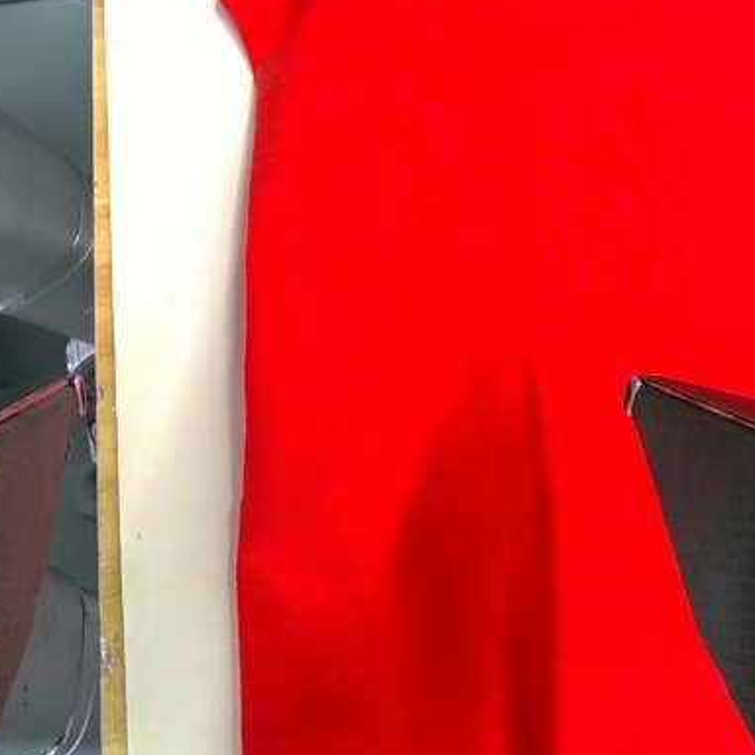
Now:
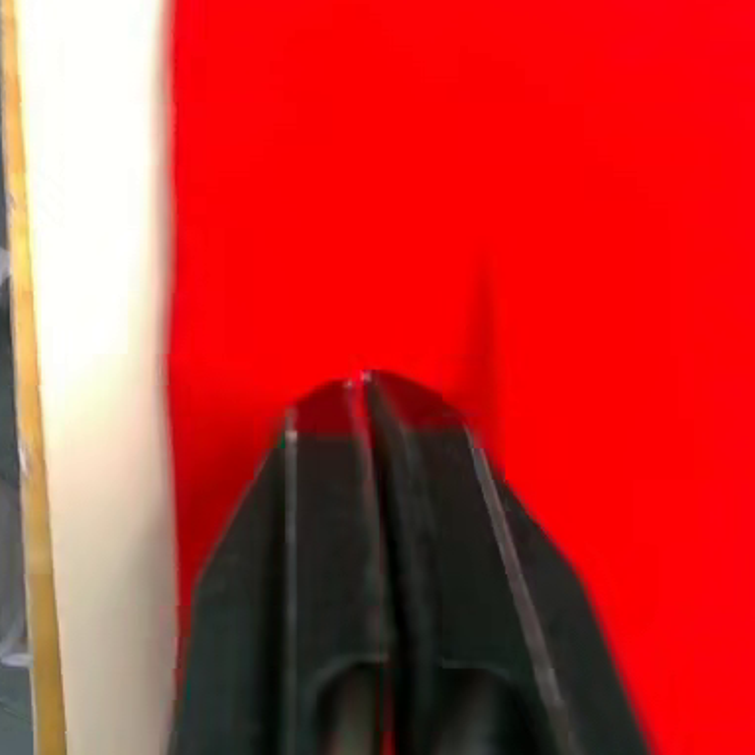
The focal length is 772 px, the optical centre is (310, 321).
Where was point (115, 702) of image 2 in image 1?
out of view
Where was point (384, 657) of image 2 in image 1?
on the gripper
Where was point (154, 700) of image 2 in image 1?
out of view
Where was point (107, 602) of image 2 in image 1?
out of view
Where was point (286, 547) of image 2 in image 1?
on the gripper
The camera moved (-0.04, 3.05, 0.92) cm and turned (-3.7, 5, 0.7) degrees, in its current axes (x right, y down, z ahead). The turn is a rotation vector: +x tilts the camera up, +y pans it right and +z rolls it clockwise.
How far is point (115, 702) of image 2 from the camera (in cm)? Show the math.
Same point in image 1: out of view, so can't triangulate
Estimated depth ≈ 10.2 cm
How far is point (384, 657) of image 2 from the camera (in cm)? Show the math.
Same point in image 1: it moves with the camera, so can't triangulate
Estimated depth ≈ 5.6 cm
